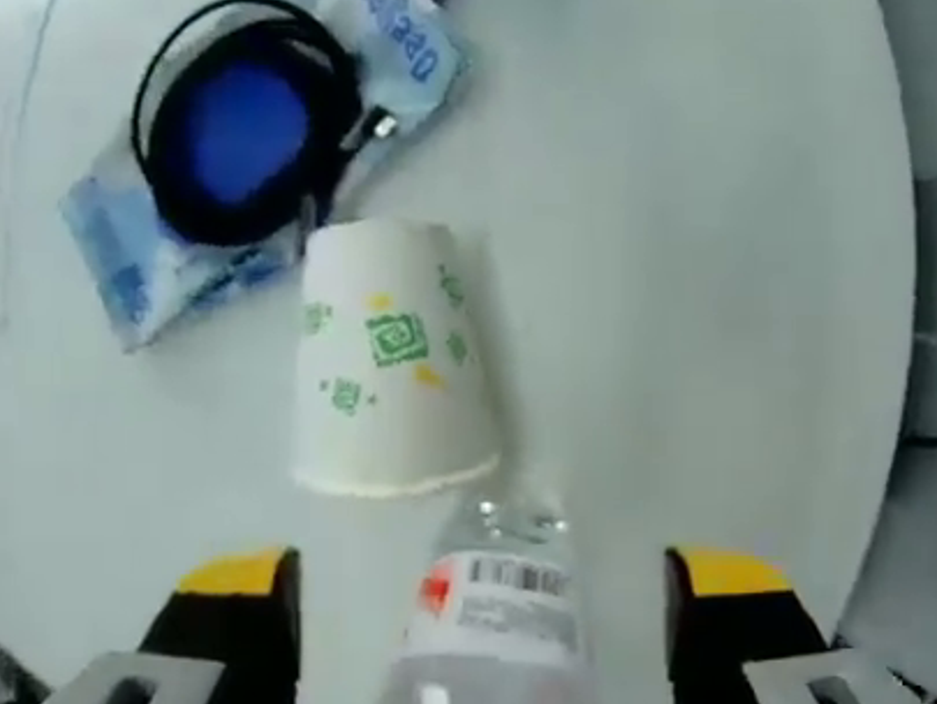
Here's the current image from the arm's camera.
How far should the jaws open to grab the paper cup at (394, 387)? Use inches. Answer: 2.4in or so.
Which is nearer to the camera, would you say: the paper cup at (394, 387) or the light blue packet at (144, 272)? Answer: The paper cup sits closer.
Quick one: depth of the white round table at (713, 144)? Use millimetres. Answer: Roughly 174mm from the viewpoint.
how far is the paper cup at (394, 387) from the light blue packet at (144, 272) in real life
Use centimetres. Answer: ~15.5cm
